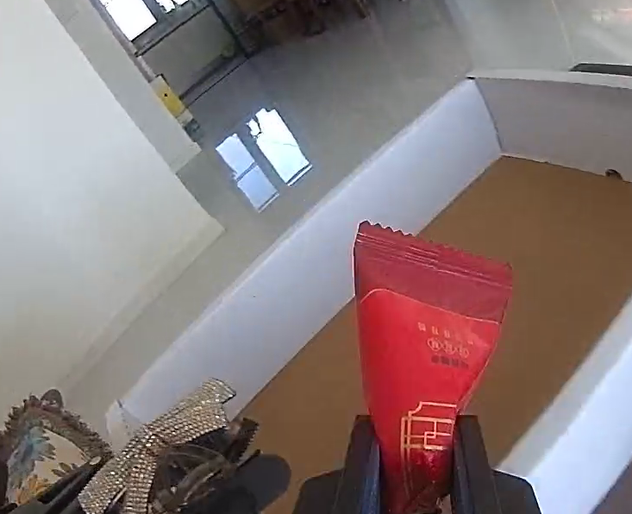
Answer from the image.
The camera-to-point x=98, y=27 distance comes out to 285 cm.
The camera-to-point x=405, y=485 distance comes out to 10 cm.
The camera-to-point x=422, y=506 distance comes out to 10 cm.
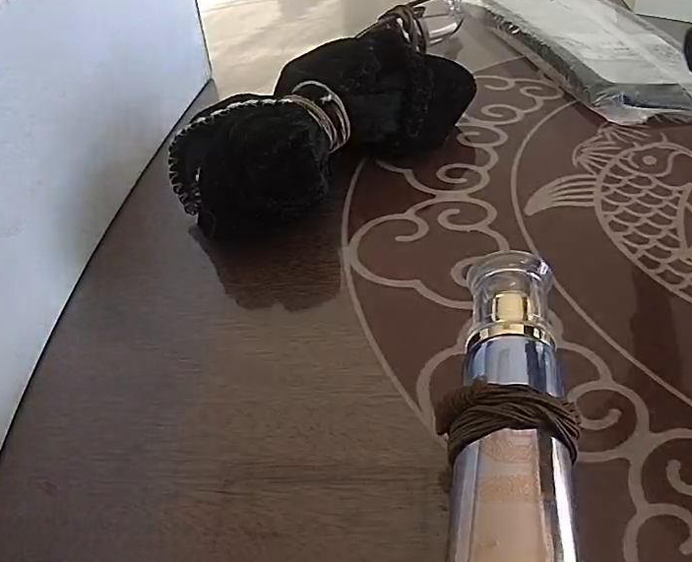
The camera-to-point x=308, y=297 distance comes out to 18 cm.
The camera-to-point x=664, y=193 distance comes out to 19 cm.
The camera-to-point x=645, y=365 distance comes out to 14 cm.
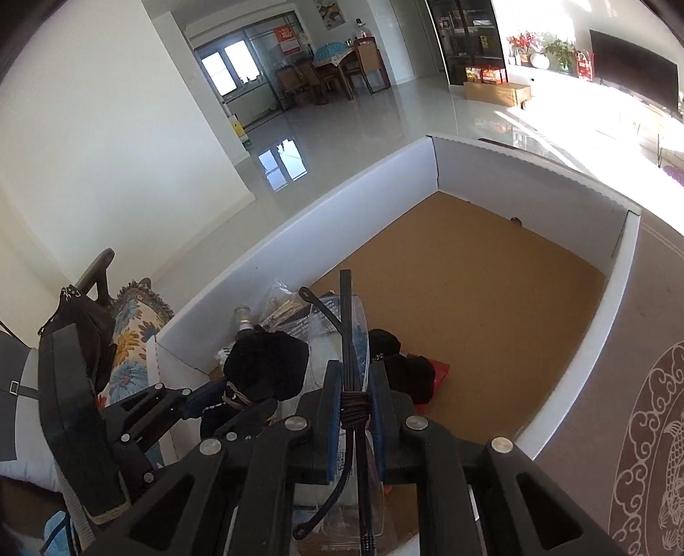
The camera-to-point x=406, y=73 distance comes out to 339 cm.
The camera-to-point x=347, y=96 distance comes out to 354 cm.
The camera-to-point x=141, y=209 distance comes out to 146 cm.
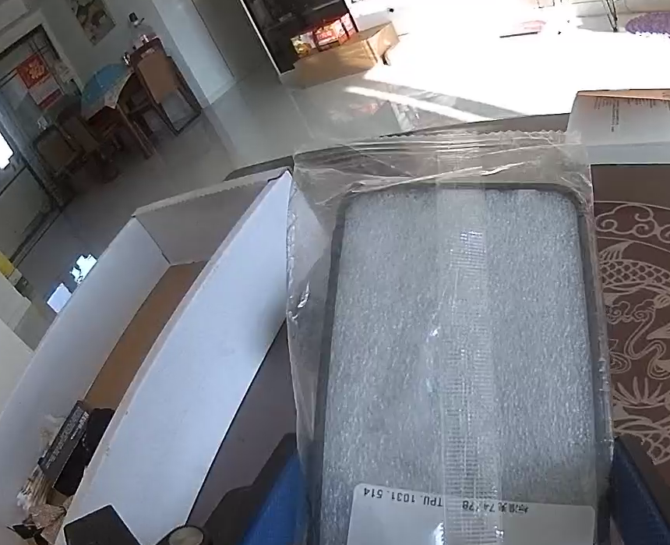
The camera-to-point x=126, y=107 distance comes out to 399 cm.
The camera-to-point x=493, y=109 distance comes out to 177 cm.
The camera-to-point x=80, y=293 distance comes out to 61 cm.
